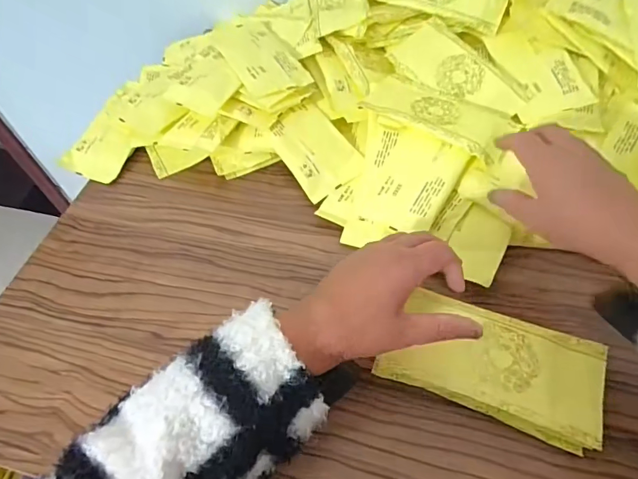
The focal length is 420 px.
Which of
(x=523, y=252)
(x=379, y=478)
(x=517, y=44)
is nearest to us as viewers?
(x=379, y=478)

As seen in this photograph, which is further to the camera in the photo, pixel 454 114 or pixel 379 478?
pixel 454 114

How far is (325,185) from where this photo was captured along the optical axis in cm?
50.6

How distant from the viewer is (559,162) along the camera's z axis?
351 mm

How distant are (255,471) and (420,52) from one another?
50.8 cm

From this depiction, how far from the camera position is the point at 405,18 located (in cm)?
58.4

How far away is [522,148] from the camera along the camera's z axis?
1.238 ft

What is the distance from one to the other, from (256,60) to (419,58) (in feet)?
0.703

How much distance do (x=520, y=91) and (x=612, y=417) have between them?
1.205ft

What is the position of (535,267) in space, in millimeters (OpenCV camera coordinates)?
(214, 28, 418)

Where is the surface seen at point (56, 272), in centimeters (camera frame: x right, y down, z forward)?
(-29.3, 3.6, 47.6)

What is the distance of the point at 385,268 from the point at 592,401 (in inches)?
8.06

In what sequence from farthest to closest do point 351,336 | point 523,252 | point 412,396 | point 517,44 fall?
point 517,44 → point 523,252 → point 412,396 → point 351,336

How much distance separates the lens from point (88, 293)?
0.457 m

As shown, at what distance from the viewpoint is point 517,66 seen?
53.9 centimetres

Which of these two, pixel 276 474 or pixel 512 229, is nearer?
pixel 276 474

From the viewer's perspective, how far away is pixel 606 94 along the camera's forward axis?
1.693 feet

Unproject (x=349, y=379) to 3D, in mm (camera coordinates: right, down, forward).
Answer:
(24, 112, 340)

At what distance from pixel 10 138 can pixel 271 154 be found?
1177 mm

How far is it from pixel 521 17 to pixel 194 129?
442 millimetres

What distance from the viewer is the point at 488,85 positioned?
523mm

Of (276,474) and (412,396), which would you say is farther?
(412,396)

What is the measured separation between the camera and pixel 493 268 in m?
0.413
